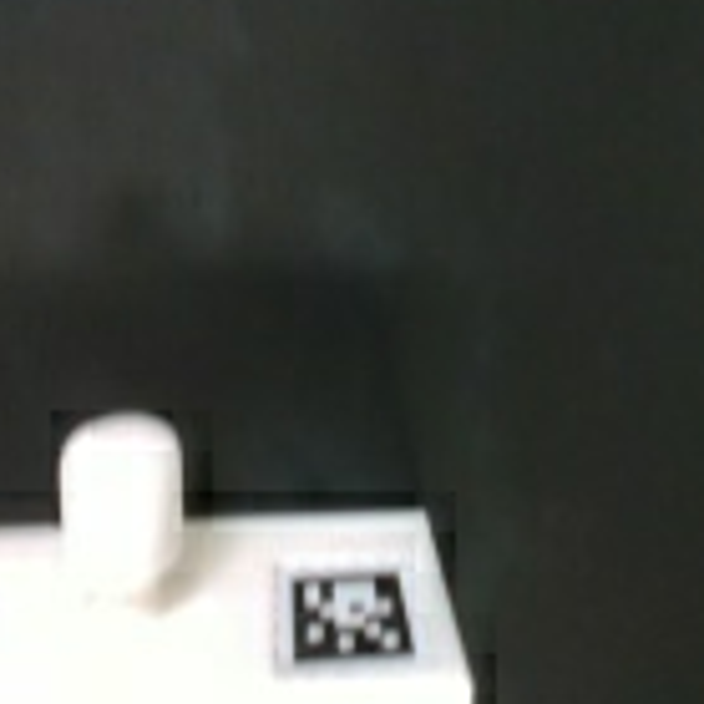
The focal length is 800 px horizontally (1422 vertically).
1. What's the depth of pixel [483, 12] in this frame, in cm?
15.4 cm or so.
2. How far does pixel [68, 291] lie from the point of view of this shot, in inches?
Roughly 6.1 in.
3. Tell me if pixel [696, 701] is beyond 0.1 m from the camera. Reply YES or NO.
YES
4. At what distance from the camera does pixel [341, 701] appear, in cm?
I'd say 12.5 cm.
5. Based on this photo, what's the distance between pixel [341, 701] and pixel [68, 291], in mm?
Close to 71 mm.
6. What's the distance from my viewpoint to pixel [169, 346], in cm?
Somewhere near 15.8 cm.
